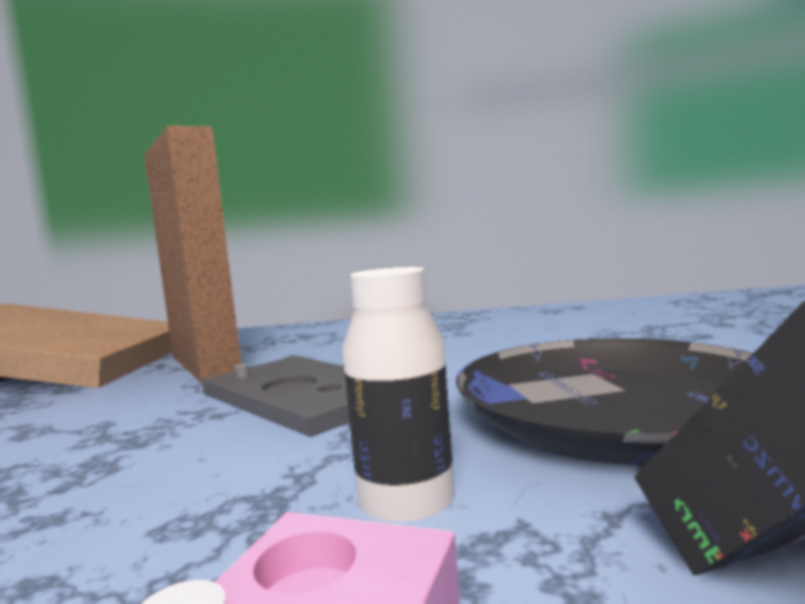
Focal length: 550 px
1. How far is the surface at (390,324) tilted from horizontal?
67 degrees.
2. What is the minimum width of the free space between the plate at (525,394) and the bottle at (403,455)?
3.1 centimeters.
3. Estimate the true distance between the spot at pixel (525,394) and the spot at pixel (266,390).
18.0 centimeters.
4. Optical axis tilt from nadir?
82 degrees.
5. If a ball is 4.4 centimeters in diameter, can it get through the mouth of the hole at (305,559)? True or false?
False.
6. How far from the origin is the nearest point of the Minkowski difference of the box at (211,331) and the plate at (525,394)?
21.3 centimeters.
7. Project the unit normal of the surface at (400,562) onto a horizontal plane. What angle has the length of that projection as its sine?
0 degrees.
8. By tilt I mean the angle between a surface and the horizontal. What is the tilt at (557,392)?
0 degrees.
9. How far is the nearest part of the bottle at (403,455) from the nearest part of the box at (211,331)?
24.9 centimeters.
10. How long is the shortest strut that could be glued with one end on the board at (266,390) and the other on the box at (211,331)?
2.3 centimeters.
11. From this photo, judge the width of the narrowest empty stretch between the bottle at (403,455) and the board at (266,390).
7.2 centimeters.
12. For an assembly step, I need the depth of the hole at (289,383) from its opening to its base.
0.4 centimeters.
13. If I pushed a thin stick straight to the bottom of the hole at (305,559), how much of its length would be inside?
1.1 centimeters.
